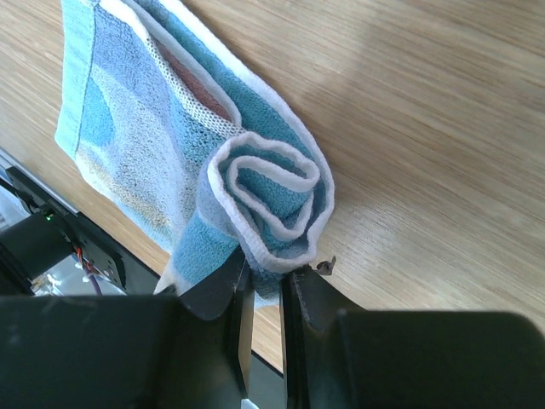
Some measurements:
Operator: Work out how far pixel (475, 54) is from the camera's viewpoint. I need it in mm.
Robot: 86 mm
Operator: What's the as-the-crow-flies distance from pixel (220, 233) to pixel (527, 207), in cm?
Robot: 11.0 cm
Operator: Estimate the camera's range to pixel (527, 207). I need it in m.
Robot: 0.100 m
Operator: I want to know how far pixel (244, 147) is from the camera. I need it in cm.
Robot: 12.3 cm
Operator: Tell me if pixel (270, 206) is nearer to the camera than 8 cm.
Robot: no
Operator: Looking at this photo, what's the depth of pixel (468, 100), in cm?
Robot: 9.3 cm
